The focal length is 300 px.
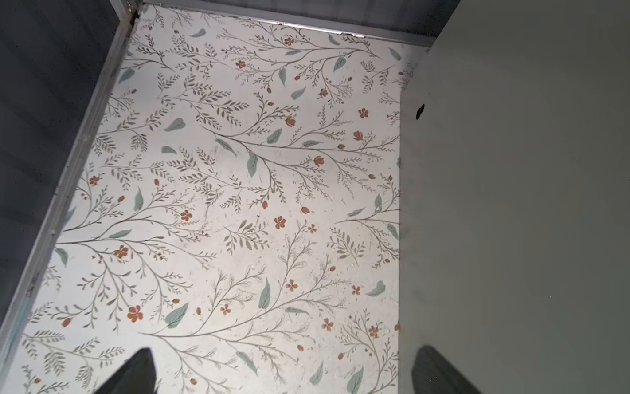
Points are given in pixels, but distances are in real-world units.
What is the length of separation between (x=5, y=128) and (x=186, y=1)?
343 millimetres

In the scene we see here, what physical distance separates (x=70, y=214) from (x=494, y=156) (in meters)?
0.489

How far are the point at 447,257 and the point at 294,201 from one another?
199 mm

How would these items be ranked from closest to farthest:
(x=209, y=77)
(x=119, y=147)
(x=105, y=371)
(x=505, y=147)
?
(x=505, y=147)
(x=105, y=371)
(x=119, y=147)
(x=209, y=77)

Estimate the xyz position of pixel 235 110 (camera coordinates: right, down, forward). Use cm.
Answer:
(-12.5, -12.5, 45.1)

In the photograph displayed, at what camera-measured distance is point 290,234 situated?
0.406m

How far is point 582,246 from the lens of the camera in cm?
18.5

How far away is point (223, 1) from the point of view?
1.757 ft

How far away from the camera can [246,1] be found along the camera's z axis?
0.534m

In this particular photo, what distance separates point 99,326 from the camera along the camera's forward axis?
33.6cm

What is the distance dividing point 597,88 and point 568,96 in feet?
0.063

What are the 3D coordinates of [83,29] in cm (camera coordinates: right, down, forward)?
(-36.9, -24.8, 43.4)

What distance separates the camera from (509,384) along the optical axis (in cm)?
22.3

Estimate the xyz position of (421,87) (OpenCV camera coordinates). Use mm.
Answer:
(143, -140, 426)

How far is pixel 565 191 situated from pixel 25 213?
57.2cm

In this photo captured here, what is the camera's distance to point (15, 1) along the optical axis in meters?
0.317

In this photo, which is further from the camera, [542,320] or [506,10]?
[506,10]

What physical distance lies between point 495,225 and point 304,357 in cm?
24.8

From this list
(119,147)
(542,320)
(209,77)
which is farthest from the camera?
(209,77)

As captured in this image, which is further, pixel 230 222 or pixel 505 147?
pixel 230 222

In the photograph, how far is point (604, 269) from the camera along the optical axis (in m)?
0.172

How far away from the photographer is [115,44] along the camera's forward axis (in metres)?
0.499

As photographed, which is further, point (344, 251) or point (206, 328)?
point (344, 251)
